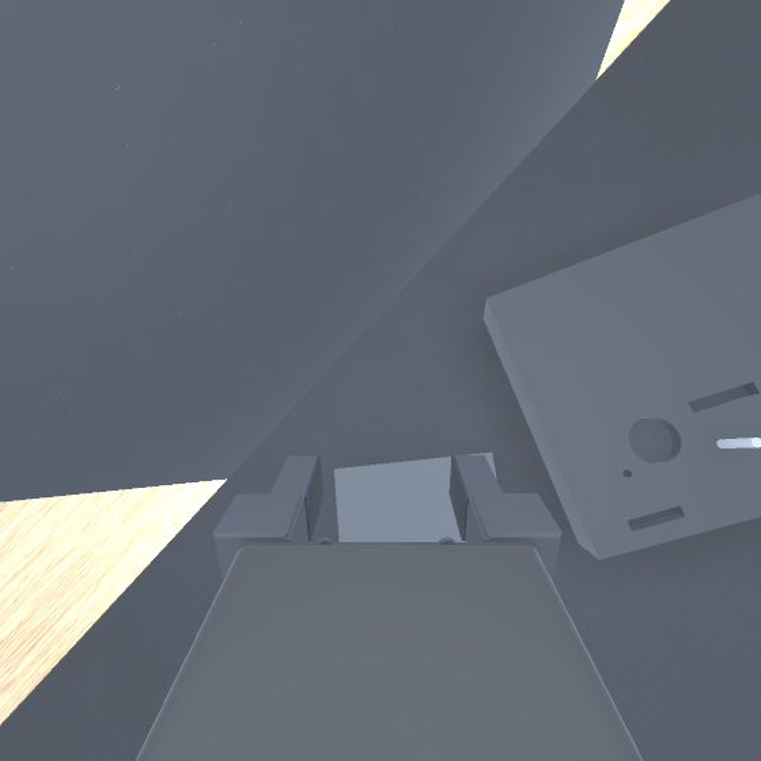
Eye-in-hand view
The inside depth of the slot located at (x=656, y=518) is 1 cm.
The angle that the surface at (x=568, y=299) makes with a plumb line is 90 degrees.
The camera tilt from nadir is 17 degrees.
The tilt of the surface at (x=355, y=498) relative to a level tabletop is 0 degrees.
